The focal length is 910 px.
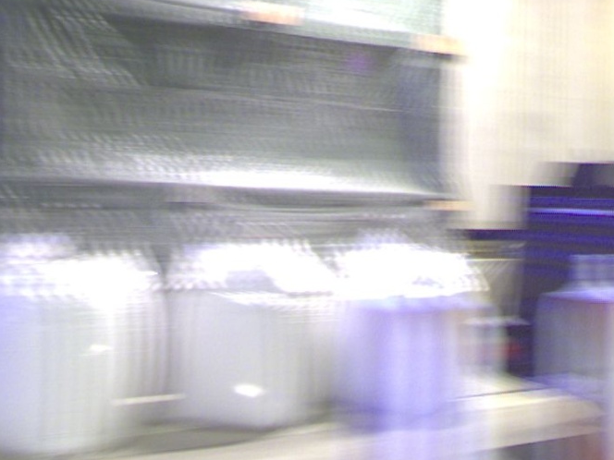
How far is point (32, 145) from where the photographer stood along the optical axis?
6.60 m

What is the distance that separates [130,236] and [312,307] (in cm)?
155

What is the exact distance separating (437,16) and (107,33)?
3079 mm

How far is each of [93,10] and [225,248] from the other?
2.12 meters

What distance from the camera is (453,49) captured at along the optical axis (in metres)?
8.32

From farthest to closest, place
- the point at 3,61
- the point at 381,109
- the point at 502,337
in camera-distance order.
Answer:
the point at 381,109 → the point at 3,61 → the point at 502,337

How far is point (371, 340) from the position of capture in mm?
6308

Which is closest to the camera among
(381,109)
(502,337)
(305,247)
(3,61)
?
(502,337)

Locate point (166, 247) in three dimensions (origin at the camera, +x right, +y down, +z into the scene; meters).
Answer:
(-1.06, 0.12, 6.97)

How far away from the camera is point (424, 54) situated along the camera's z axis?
26.9ft

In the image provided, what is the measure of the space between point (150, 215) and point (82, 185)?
1.84 feet

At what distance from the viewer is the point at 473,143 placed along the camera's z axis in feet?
27.7

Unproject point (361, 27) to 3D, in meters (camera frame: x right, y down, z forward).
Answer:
(0.47, -1.69, 7.82)

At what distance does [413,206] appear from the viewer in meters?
8.19

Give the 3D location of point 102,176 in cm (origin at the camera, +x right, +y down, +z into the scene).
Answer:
(-152, -38, 681)

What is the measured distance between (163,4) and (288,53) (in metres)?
1.16

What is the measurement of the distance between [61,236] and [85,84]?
1139mm

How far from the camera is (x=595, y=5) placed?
920cm

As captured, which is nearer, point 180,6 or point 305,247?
point 180,6

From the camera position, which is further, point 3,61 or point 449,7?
point 449,7

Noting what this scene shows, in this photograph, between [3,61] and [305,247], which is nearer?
[3,61]

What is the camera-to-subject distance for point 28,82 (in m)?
6.56

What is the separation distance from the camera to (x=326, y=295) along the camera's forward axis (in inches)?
262
